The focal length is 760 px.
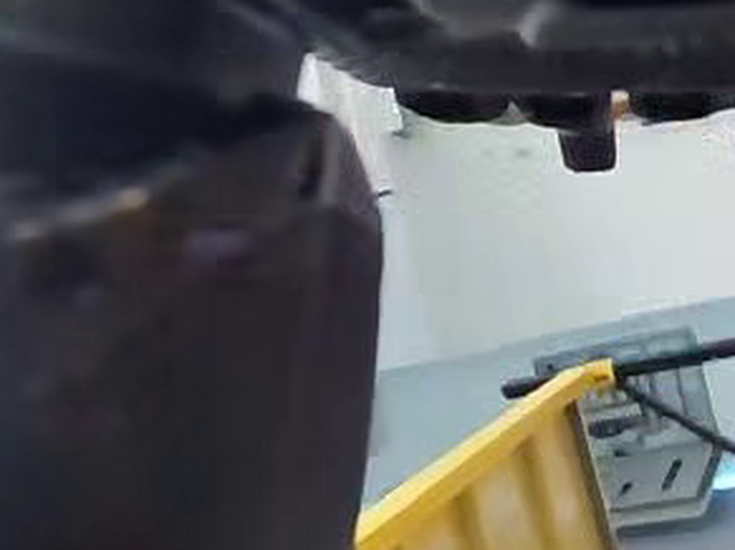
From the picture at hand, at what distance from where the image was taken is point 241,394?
59 mm

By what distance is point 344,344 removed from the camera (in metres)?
0.065

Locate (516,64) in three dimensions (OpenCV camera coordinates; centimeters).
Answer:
(1.3, -1.8, 6.4)

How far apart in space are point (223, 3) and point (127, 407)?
29 millimetres

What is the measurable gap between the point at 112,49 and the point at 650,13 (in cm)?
3.9

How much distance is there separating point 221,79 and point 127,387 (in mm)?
23

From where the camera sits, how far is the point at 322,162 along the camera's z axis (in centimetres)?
6.2

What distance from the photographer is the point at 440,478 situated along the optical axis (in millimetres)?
402

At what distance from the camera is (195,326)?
0.185 ft

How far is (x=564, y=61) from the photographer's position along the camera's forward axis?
6.4cm

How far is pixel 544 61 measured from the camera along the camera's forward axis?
64mm

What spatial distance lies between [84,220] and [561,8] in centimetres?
3.4

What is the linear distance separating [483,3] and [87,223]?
30 mm

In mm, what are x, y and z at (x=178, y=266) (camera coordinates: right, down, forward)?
(-12, -1, 55)

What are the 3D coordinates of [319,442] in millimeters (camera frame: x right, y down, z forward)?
(-3, 13, 62)

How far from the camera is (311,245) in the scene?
0.202 ft

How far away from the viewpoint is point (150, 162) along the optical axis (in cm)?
5.4
